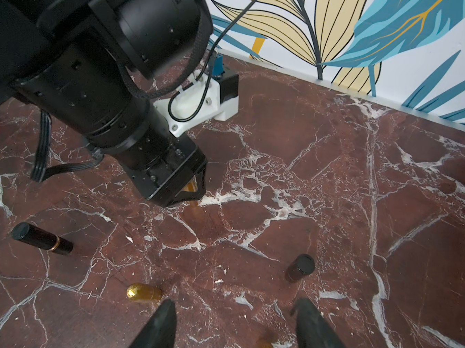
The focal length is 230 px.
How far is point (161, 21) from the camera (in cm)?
14.0
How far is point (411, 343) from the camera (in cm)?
27.2
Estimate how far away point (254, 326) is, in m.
0.286
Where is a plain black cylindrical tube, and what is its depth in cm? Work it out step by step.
Location: (27, 232)
Opposite edges: (13, 228), (72, 249)
Span in pixels = √((72 − 13)² + (249 − 228)²) = 63 px
True span ≈ 7.8 cm
Distance = focal length × true span ÷ span in pixels = 230 × 7.8 ÷ 63 = 28.5 cm
